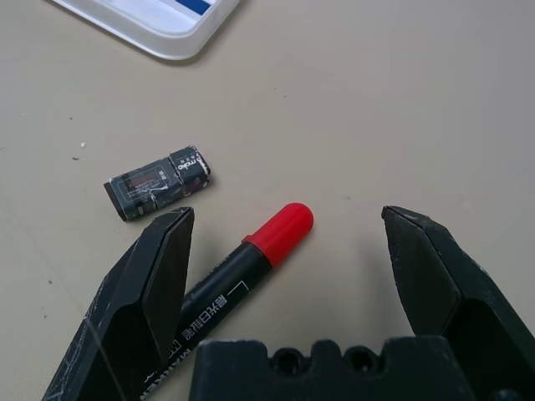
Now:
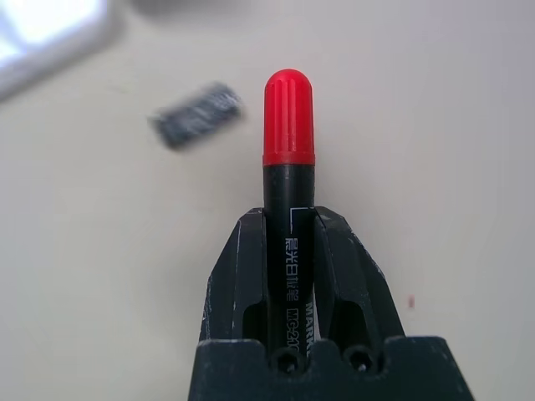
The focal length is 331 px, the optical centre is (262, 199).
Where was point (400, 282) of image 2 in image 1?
hidden
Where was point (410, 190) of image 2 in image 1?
hidden
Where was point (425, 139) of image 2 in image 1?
[425, 193]
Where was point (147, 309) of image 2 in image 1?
out of view
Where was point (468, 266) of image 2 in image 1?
hidden
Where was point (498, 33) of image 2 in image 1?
[476, 87]
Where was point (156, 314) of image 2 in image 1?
out of view
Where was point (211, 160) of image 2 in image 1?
hidden
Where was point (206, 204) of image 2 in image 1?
hidden
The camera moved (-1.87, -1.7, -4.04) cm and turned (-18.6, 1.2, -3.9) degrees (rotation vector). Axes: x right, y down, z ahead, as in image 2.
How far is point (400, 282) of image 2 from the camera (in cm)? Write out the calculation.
Same point in image 1: hidden, so can't triangulate
Depth ≈ 21.4 cm
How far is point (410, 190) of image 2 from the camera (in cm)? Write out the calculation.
Same point in image 1: hidden, so can't triangulate
Depth ≈ 21.6 cm
